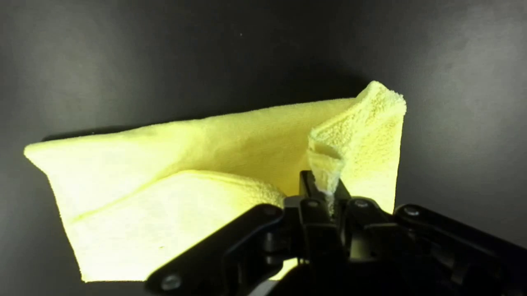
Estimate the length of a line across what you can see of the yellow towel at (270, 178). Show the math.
Real size ≈ 31.3 cm
Endpoints: (60, 217), (398, 155)
Size in the image = √((398 − 60)² + (217 − 155)²) = 344 px
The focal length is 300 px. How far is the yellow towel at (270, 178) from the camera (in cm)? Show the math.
Distance from the camera = focal length × real size / size in the image = 300 × 31.3 / 344 = 27.3 cm
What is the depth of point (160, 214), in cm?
27.4
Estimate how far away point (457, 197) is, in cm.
26.2
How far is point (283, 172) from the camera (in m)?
0.250
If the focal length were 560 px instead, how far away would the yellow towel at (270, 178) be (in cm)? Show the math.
Distance from the camera = focal length × real size / size in the image = 560 × 31.3 / 344 = 51.0 cm
